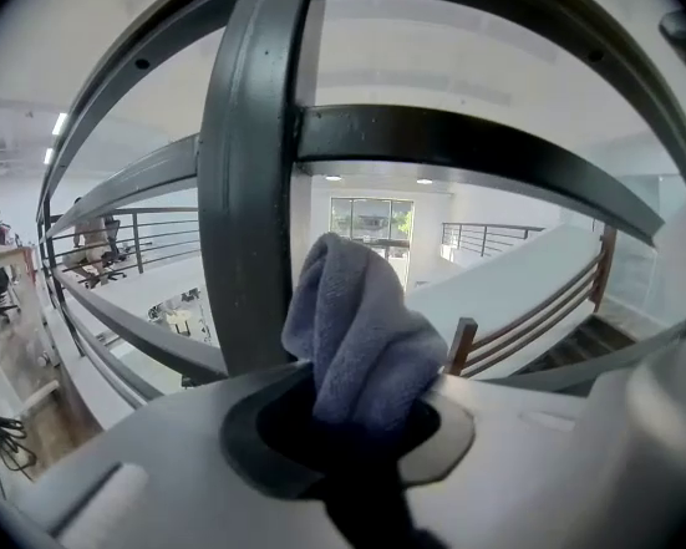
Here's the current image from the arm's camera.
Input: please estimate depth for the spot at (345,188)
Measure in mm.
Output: Approximately 6166 mm
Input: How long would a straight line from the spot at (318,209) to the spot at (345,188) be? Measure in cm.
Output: Approximately 122.0 cm
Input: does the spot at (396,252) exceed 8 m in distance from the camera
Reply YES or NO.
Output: NO
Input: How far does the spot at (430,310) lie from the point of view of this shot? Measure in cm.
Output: Approximately 136.3 cm
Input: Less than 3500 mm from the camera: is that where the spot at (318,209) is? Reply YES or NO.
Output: NO
